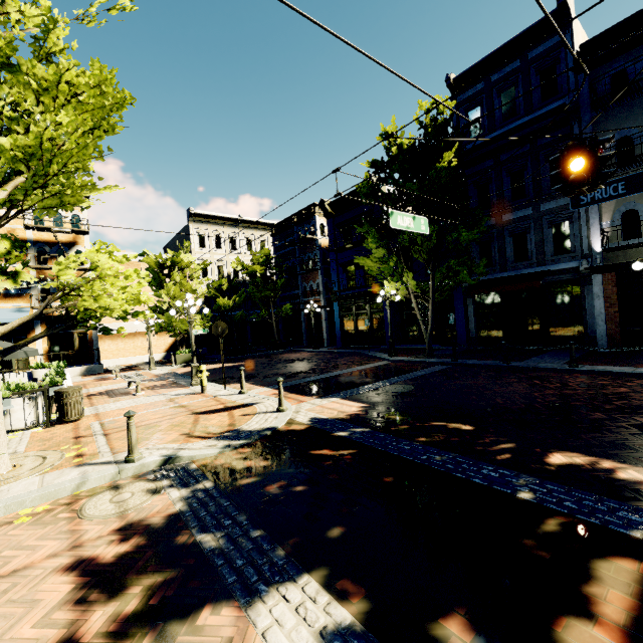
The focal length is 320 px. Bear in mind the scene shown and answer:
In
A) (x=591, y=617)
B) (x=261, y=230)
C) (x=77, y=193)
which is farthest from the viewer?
(x=261, y=230)

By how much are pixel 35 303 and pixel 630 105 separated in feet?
105

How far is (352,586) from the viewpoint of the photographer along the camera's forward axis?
9.09ft

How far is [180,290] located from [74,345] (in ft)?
27.6

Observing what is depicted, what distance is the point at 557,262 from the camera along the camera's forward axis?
14.2 m

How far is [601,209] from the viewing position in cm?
1293

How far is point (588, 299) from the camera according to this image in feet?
43.7

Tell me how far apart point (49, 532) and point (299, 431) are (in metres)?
4.06

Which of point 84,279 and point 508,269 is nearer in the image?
point 84,279

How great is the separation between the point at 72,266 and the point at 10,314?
65.5ft

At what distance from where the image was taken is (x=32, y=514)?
14.4 feet

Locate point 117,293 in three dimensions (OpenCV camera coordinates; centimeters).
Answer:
(-377, -51, 593)

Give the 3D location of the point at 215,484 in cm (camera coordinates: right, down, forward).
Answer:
(-158, 243, 479)

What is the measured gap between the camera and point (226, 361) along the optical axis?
893 inches

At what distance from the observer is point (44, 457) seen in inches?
241

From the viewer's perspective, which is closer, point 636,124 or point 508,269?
point 636,124

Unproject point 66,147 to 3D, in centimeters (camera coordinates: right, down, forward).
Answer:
(-408, -279, 515)

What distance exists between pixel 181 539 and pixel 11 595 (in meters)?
1.46

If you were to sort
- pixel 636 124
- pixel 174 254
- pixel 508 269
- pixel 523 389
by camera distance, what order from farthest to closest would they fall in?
pixel 174 254
pixel 508 269
pixel 636 124
pixel 523 389

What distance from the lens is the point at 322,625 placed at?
2.44 m

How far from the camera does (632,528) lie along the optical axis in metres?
3.17

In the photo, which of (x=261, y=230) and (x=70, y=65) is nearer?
(x=70, y=65)

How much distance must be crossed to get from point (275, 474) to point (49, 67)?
698cm
